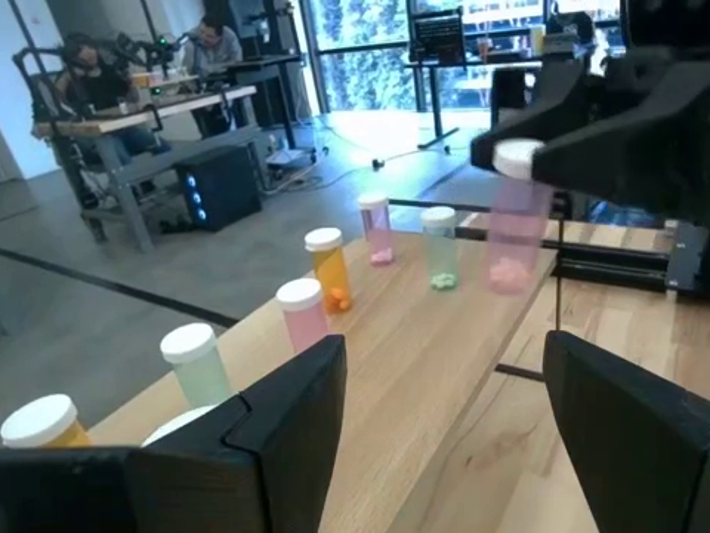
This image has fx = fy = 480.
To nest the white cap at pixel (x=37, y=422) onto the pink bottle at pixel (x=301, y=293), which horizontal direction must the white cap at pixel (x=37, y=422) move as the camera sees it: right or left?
right
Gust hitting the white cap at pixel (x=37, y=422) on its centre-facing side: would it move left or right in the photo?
left
